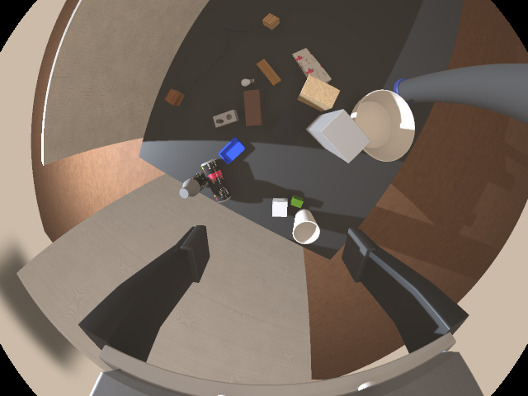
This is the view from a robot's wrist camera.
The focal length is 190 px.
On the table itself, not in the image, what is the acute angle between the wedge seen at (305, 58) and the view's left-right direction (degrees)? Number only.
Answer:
60
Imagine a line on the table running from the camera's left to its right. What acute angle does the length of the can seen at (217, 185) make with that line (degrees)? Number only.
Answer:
70
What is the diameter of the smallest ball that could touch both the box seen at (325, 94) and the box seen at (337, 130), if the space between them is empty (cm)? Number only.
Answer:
1.2
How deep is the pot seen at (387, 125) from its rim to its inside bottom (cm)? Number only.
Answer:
10.0
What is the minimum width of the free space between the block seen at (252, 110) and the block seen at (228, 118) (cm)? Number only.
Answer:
2.7
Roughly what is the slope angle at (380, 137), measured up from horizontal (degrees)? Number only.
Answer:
0
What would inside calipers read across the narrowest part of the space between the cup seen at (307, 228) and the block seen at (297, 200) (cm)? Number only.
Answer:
1.6
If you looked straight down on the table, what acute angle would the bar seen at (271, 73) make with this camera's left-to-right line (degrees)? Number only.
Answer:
55
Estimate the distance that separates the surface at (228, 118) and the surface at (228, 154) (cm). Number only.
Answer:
11.3
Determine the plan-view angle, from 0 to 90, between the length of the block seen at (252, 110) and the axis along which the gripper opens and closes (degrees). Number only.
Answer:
85
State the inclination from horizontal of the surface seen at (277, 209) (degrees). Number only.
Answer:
0
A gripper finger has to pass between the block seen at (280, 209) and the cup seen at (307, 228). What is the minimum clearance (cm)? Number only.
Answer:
2.7
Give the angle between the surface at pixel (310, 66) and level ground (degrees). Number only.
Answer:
20
